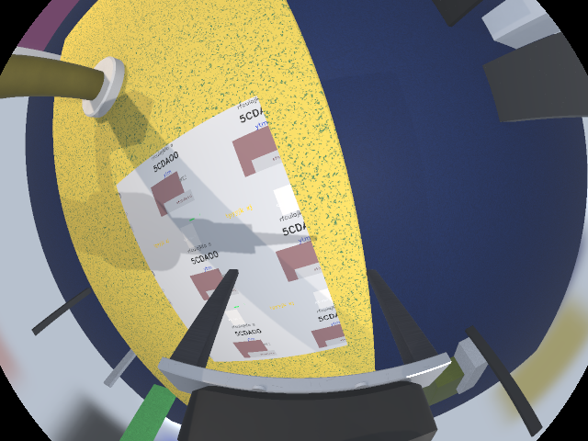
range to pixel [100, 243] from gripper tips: 0.325 m
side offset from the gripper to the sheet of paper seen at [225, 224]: 0.073 m left
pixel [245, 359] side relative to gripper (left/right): left
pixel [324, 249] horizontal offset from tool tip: 0.022 m right
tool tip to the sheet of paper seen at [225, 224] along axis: 0.065 m
